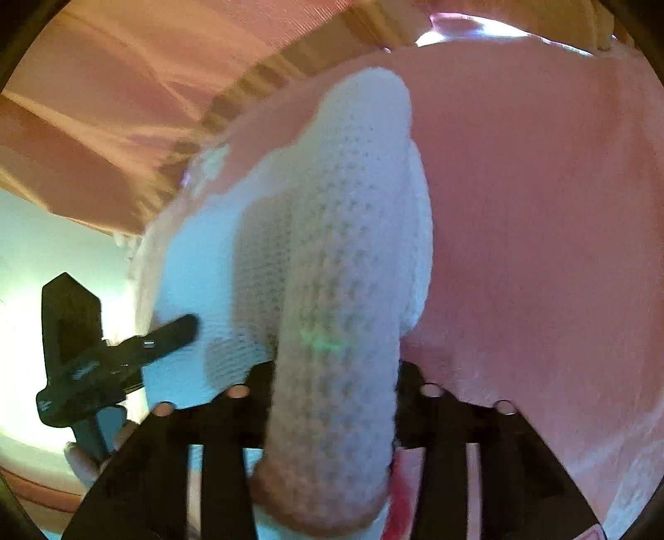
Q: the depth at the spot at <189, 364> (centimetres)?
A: Estimated at 14.6 cm.
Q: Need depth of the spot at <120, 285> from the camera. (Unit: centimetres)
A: That's 58.0 cm.
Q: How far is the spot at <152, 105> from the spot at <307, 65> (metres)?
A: approx 0.236 m
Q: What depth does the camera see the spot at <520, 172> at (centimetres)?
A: 13.5 cm, roughly.
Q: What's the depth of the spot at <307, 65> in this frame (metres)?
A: The depth is 0.250 m.
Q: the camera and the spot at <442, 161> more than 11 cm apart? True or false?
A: True.
